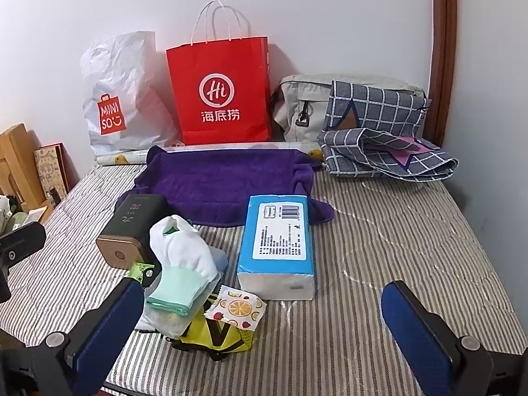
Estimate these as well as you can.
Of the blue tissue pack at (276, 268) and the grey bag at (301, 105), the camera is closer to the blue tissue pack.
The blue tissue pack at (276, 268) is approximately 9 centimetres in width.
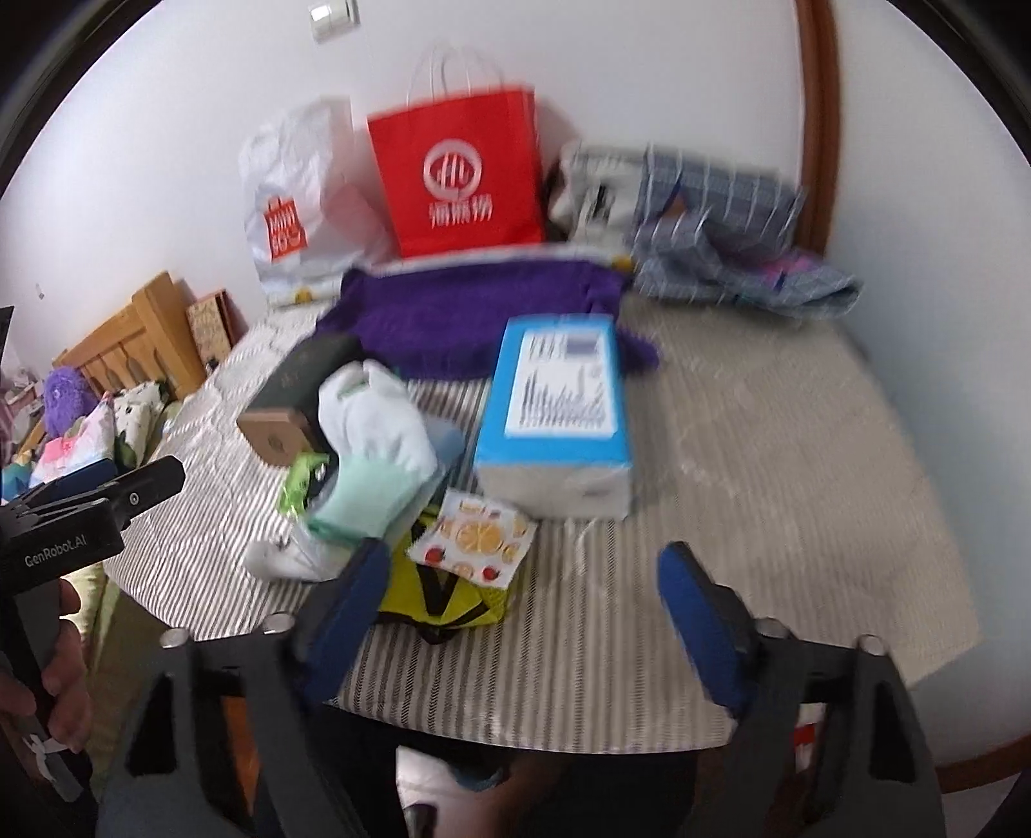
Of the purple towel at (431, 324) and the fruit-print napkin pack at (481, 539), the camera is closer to the fruit-print napkin pack.
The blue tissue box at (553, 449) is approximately 9 centimetres in width.
